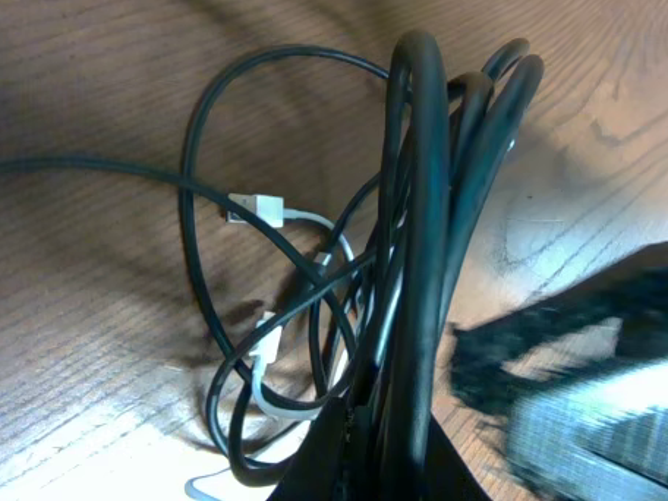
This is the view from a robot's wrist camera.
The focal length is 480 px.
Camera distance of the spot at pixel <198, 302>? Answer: about 19.4 centimetres
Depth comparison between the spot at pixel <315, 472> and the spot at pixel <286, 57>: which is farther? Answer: the spot at pixel <286, 57>
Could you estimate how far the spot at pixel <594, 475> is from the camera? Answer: about 9.1 centimetres
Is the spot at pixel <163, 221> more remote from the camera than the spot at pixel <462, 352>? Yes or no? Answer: yes
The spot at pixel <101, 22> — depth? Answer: about 18.7 centimetres
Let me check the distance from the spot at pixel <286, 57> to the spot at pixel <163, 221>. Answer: about 9.9 centimetres
